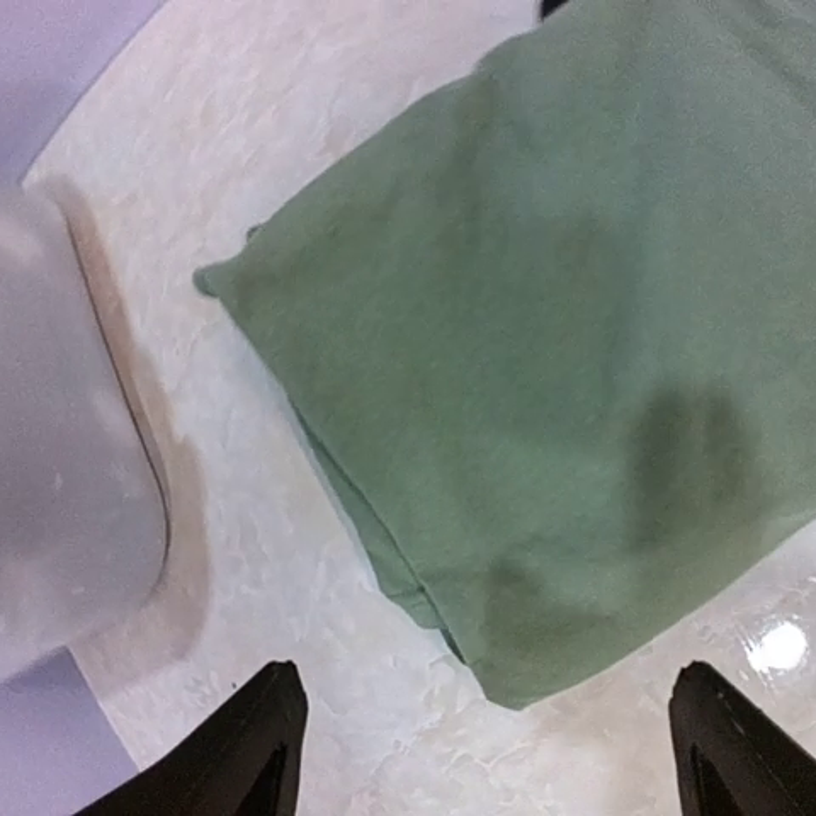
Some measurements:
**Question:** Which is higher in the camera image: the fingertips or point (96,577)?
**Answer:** Point (96,577)

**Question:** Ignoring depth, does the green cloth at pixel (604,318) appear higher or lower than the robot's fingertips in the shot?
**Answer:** Higher

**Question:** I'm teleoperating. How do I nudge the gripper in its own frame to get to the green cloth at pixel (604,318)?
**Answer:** 4.2 cm to the right, then 2.8 cm up, then 13.5 cm forward

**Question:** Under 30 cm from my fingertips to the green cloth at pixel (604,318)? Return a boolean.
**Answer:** True

